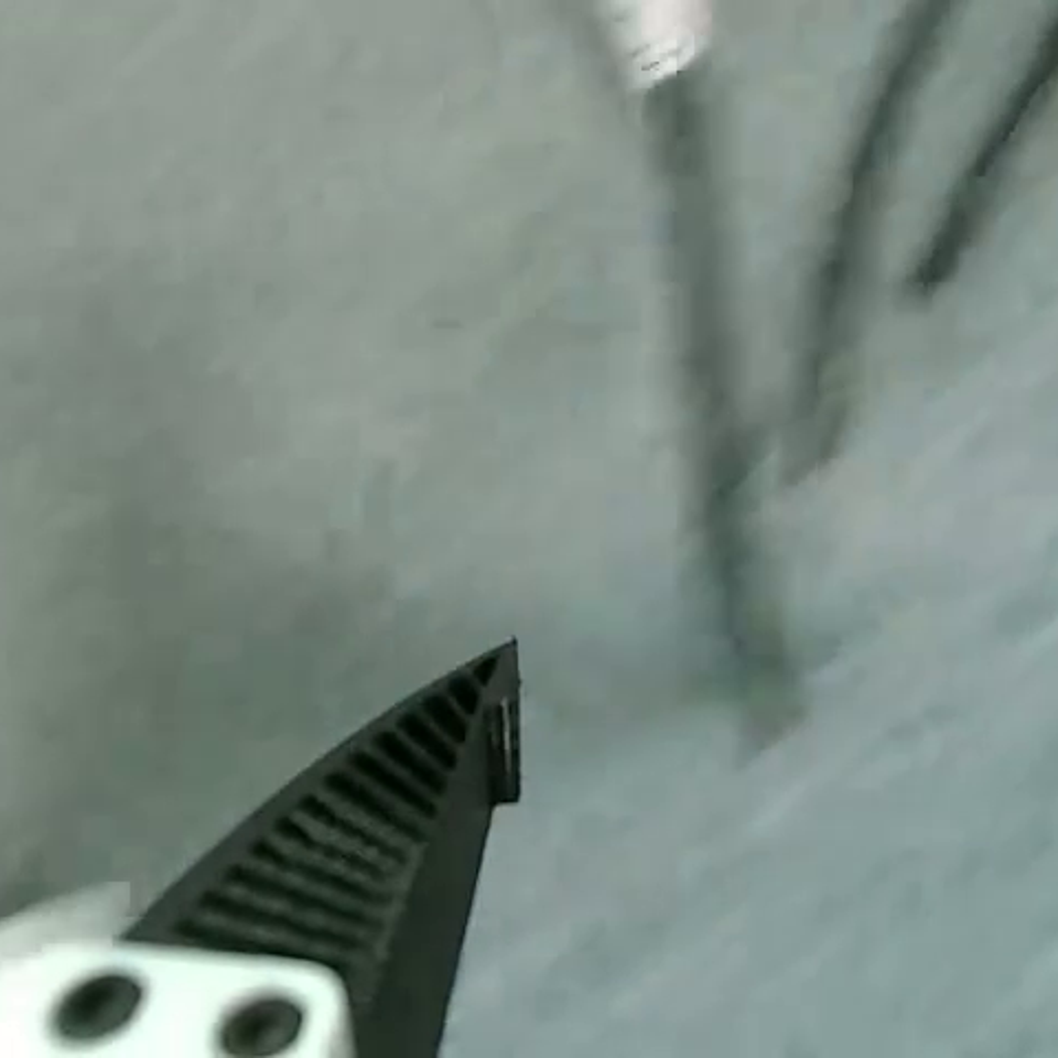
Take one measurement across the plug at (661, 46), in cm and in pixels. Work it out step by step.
True size: about 1.8 cm
Opposite edges: (616, 46), (706, 46)
Apparent size = 706 - 616 = 90 px
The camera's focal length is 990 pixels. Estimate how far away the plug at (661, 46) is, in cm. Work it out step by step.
Distance from the camera = focal length * true size / apparent size = 990 * 1.8 / 90 = 19.8 cm
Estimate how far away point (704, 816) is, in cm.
19.6
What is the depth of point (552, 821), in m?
0.206
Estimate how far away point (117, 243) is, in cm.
24.3
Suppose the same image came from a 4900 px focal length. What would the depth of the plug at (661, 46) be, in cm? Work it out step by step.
Distance from the camera = focal length * true size / apparent size = 4900 * 1.8 / 90 = 98.0 cm
